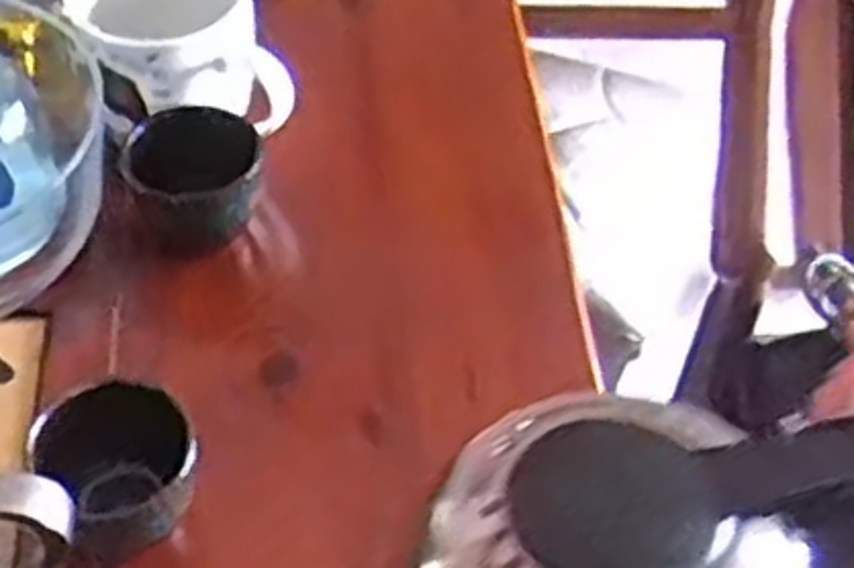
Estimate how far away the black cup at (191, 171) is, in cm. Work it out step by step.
Endpoints: (191, 106), (191, 256)
Actual size ≈ 6.6 cm
Size in pixels = 256 - 106 = 150 px
Focal length ≈ 1300 px
Distance from the camera = focal length × actual size / size in pixels = 1300 × 6.6 / 150 = 57.2 cm
